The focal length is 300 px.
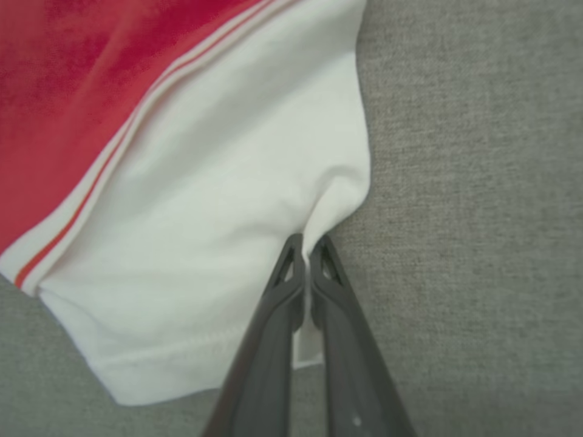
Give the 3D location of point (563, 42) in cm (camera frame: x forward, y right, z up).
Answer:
(7.9, 7.6, 5.0)

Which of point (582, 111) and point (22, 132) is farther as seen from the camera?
point (22, 132)

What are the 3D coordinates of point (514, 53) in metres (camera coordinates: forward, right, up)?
(0.082, 0.063, 0.047)

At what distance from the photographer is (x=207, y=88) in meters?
0.089

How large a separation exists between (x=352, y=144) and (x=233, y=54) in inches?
1.72

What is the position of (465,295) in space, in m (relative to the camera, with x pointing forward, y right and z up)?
(0.082, 0.049, -0.021)

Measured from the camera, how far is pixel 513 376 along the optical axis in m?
0.080

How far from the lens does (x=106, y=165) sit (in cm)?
9.7

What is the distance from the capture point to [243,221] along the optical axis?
0.307ft

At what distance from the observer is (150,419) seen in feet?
0.345

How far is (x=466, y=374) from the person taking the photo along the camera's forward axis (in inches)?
3.24

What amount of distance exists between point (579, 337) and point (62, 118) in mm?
180

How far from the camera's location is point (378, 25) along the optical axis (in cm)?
9.1

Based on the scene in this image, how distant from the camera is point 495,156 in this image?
0.265 ft

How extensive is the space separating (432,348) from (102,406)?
11.6cm

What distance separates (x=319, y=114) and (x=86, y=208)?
8.2 centimetres

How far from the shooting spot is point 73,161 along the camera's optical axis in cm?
10.7

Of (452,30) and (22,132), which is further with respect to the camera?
(22,132)

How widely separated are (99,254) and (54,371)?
5.1cm

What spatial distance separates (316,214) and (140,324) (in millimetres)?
68

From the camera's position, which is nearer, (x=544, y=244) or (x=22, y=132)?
(x=544, y=244)
